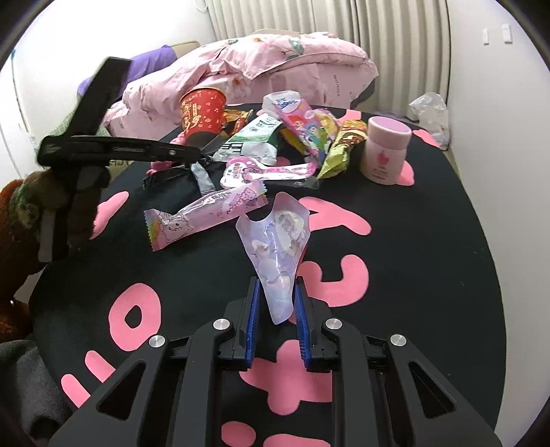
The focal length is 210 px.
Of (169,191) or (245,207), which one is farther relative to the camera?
(169,191)

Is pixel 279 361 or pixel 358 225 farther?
pixel 358 225

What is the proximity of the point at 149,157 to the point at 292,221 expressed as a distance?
13.6 cm

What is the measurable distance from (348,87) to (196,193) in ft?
2.92

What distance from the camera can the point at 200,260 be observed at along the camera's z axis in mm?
163

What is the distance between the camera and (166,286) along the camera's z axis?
0.15 metres

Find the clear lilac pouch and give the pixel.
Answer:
(278, 248)

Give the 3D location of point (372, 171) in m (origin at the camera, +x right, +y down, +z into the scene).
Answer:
(0.107, -0.067, 0.212)

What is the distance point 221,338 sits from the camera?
73mm

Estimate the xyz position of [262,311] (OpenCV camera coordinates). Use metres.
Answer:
(-0.009, 0.052, 0.133)

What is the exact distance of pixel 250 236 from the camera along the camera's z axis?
0.14 m

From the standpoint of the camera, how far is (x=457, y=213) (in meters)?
0.18

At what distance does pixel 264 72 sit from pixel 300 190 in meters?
0.40

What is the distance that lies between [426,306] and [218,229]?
0.600ft

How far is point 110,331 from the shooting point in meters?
0.12

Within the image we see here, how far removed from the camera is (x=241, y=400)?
94mm

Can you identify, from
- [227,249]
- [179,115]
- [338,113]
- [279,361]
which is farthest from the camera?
[179,115]

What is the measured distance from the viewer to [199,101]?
0.25 m
